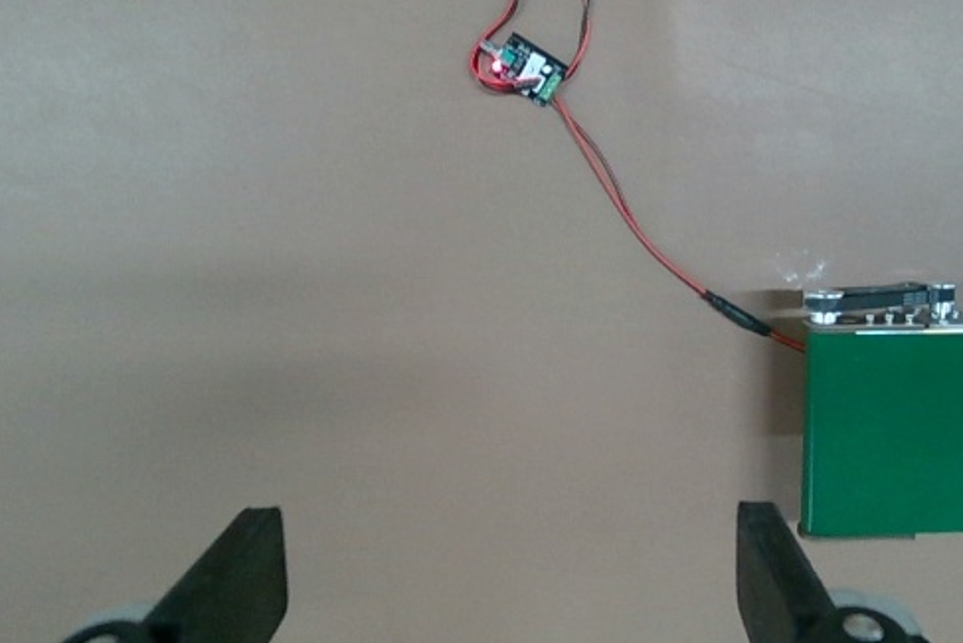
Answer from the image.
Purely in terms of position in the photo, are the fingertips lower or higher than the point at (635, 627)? higher
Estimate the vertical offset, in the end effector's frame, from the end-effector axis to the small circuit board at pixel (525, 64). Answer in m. up: 0.150
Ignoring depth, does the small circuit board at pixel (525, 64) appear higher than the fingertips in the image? yes
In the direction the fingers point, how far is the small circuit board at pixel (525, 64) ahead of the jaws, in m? 0.413
